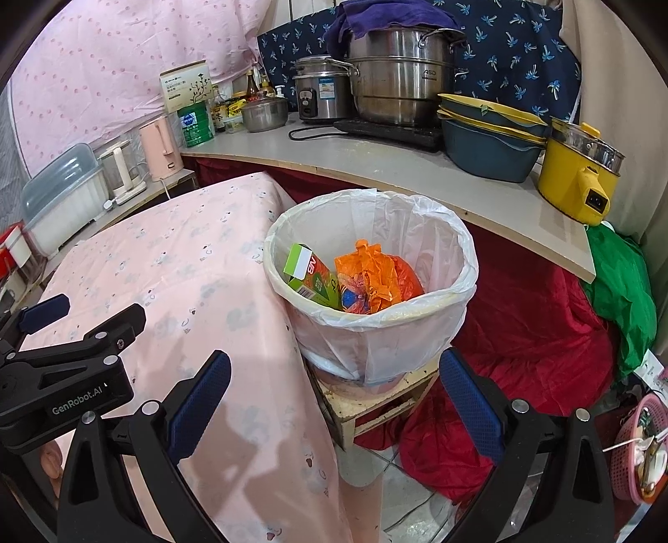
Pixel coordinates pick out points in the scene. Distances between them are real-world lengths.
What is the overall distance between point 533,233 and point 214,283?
0.41 m

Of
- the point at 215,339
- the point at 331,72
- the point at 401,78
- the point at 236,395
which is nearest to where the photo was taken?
the point at 236,395

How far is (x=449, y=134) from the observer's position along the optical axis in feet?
1.34

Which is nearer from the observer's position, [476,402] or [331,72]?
[476,402]

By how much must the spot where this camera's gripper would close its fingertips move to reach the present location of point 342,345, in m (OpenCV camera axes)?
(0.006, 0.029, 0.130)

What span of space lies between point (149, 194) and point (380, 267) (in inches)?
32.36

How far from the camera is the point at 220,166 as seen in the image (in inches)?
29.62

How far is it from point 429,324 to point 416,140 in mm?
434

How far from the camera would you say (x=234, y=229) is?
363 mm

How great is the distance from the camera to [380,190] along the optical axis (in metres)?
0.39

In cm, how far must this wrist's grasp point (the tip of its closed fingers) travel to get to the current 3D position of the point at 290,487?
11.0

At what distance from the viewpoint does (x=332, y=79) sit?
2.065 feet

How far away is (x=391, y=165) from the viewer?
43.7 cm

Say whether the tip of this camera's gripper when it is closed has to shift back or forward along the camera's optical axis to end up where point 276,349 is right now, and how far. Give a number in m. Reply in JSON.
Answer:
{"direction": "forward", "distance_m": 0.090}

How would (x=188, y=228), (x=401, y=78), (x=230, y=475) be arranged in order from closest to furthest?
(x=230, y=475)
(x=188, y=228)
(x=401, y=78)

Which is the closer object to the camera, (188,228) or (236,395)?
(236,395)

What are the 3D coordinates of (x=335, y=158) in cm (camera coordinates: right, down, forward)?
(-0.1, -24.5, 47.7)

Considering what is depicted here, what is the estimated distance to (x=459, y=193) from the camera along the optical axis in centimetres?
35.1

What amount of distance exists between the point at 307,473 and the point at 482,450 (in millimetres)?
135

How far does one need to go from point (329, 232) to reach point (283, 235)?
0.09m

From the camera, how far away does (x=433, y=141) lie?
0.46 metres

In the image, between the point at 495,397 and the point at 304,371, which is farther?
the point at 304,371

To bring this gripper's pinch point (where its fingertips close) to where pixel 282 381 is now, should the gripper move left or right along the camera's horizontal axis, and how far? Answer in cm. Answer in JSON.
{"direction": "left", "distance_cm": 4.5}

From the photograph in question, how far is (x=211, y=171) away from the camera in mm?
838

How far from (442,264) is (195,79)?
110.4 cm

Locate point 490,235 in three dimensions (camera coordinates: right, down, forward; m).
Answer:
(0.267, -0.079, 0.386)

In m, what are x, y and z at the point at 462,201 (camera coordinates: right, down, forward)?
(0.183, -0.114, 0.330)
